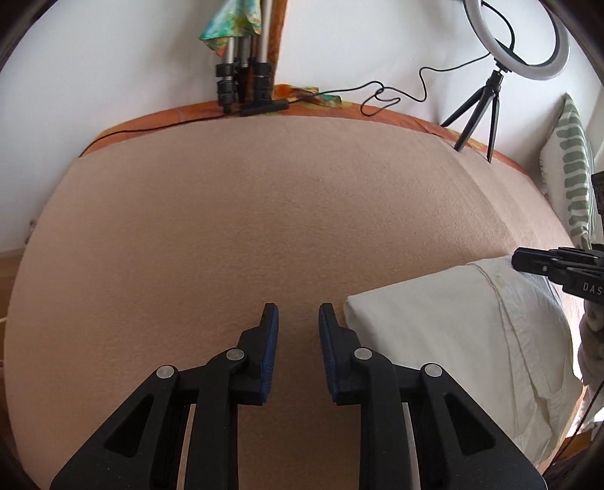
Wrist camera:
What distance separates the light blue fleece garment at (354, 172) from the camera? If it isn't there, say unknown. unknown
Find the beige blanket and give the pixel. If it isn't there, say unknown. (264, 226)
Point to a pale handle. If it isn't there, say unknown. unknown
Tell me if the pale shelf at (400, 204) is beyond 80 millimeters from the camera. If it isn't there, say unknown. unknown
So how far away from us is the white garment at (453, 324) in this picture? If it isn't there, say unknown. About 114 millimeters
For the log: distance between the surface at (204, 137) and the surface at (330, 168)? About 149 millimeters
